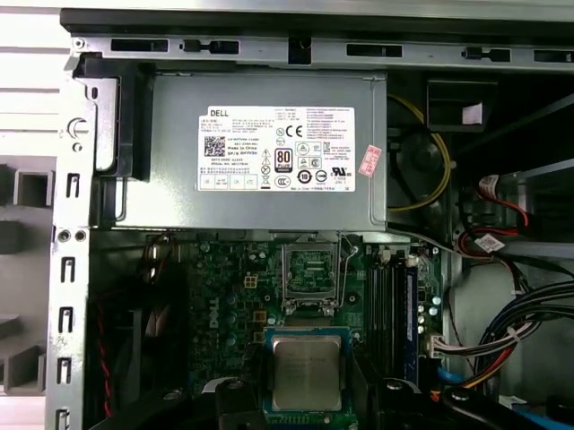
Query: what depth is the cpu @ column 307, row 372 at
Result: Measured from the camera, the cpu @ column 307, row 372 is 15.2 cm away.
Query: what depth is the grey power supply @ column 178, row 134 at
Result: Measured from the camera, the grey power supply @ column 178, row 134 is 17.5 cm away.
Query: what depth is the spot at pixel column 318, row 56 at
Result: Measured from the camera, the spot at pixel column 318, row 56 is 16.9 cm away.
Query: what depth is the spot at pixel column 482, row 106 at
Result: Measured from the camera, the spot at pixel column 482, row 106 is 18.1 cm away.
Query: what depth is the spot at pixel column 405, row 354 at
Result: Measured from the camera, the spot at pixel column 405, row 354 is 30.1 cm away.
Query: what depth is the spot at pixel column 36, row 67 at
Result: Measured from the camera, the spot at pixel column 36, row 67 is 33.6 cm away.
